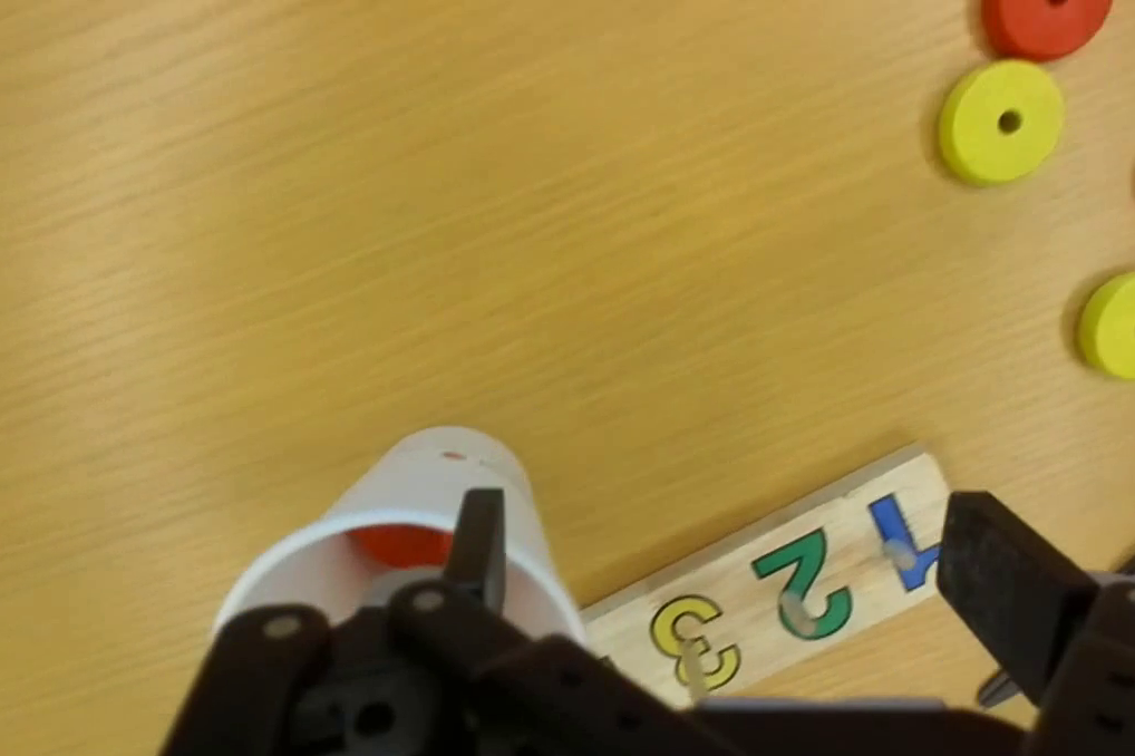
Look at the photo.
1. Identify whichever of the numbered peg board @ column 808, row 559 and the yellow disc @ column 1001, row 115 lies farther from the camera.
the numbered peg board
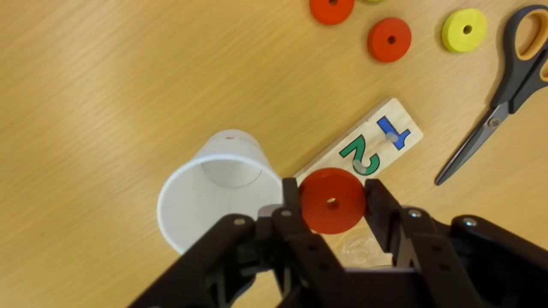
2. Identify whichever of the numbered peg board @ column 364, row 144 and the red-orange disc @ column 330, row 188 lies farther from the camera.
the numbered peg board
